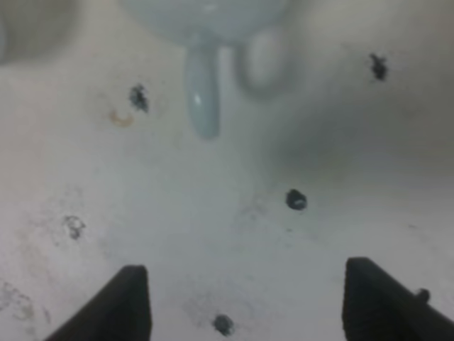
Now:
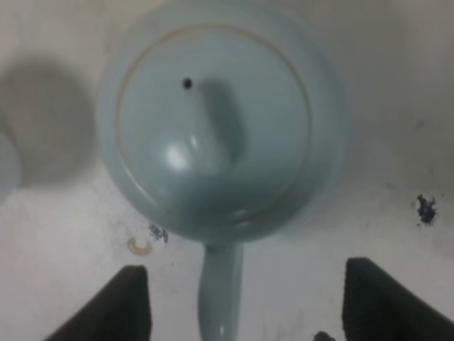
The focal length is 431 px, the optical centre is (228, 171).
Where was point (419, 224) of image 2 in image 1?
[374, 80]
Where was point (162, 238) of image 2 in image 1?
[142, 109]
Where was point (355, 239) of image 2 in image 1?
[318, 98]
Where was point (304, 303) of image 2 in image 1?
[275, 163]
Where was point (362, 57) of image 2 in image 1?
out of view
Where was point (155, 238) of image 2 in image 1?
[136, 109]
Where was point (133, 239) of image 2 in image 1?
[114, 111]
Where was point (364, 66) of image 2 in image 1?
out of view
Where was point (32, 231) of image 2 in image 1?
[17, 107]
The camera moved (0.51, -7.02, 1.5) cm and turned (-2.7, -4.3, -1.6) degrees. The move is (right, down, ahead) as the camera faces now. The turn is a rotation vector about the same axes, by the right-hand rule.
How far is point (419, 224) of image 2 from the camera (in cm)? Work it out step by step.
Same point in image 1: (374, 80)
Lens distortion: small
With the camera's turn undone = (374, 80) rotated by (2.7, 4.3, 1.6) degrees = (416, 60)
Disparity in y = 60 − 224 = -164 px
Pixels from centre = 60 − 171 = -111 px
Depth = (focal length × move down − pixels from centre × move ahead) / disparity = (431 × (-7.02) − (-111) × 1.5) / (-164) = (-3025.62 − (-166.5)) / (-164) = -2859.12 / (-164) = 17.4 cm
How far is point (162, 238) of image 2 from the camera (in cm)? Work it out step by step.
Same point in image 1: (142, 109)
Lens distortion: small
With the camera's turn undone = (142, 109) rotated by (2.7, 4.3, 1.6) degrees = (177, 87)
Disparity in y = 87 − 238 = -151 px
Pixels from centre = 87 − 171 = -84 px
Depth = (focal length × move down − pixels from centre × move ahead) / disparity = (431 × (-7.02) − (-84) × 1.5) / (-151) = (-3025.62 − (-126)) / (-151) = -2899.62 / (-151) = 19.2 cm
